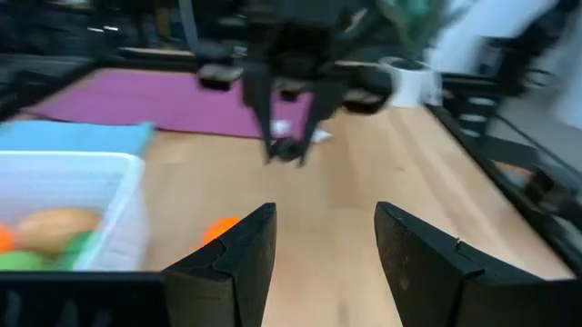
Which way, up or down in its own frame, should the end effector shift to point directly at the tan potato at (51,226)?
Down
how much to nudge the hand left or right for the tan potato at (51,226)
0.210 m to the left
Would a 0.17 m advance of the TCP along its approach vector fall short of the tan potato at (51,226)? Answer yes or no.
No
